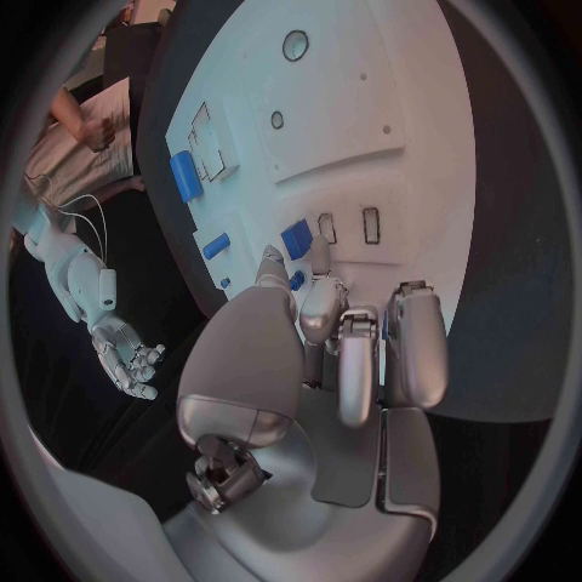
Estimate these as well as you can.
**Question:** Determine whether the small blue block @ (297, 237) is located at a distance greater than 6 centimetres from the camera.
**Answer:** yep

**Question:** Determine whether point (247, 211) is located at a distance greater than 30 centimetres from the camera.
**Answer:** nope

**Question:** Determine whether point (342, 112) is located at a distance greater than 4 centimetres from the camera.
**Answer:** yep

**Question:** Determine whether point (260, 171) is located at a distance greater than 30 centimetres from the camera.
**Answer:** nope

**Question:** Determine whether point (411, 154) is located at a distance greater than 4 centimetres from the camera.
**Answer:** yep

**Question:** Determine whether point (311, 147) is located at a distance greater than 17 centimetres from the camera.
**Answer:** nope

